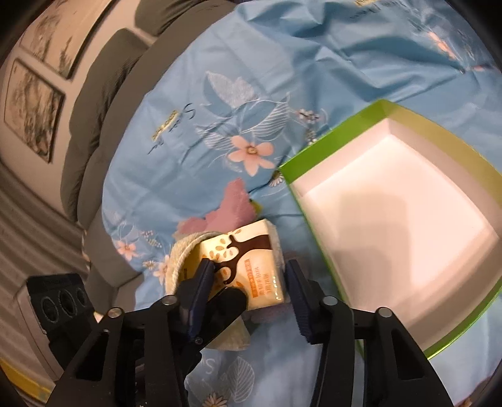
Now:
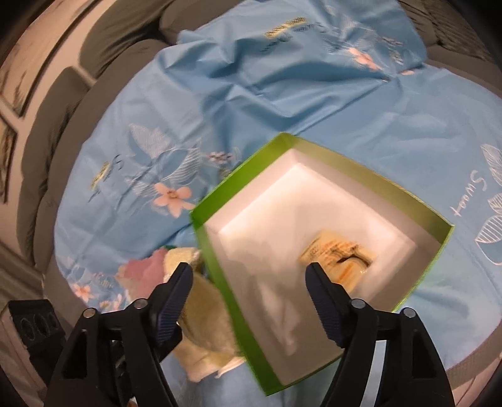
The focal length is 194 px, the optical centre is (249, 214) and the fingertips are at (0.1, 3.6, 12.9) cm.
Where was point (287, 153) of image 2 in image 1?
[382, 122]
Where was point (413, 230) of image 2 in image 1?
[498, 222]
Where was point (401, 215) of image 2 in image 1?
[491, 204]
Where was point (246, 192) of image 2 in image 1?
[339, 155]
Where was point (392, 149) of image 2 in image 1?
[481, 140]
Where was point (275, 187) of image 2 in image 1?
[367, 155]
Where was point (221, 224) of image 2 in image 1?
[309, 186]
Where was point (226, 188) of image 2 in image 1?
[320, 148]
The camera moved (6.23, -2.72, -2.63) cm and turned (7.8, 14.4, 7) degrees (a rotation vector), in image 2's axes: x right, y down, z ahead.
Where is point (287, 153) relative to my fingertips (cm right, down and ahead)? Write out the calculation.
Same point in image 1: (382, 122)
Lens distortion: too large to triangulate
Depth ≈ 31.1 cm
Right of the camera ≈ 6.4 cm
Down from the camera ≈ -10.2 cm
Offset = (right, down, depth) − fingertips = (6.4, -10.2, 31.1) − (0.1, 3.6, 12.9) = (6.3, -13.8, 18.2) cm
Between the fingers? no
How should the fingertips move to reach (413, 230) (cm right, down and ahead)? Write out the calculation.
Same point in image 1: (498, 222)
Lens distortion: too large to triangulate
Depth ≈ 14.9 cm
Right of the camera ≈ 17.2 cm
Down from the camera ≈ 1.7 cm
Offset = (right, down, depth) − fingertips = (17.2, 1.7, 14.9) − (0.1, 3.6, 12.9) = (17.1, -1.9, 2.0) cm
Between the fingers? no
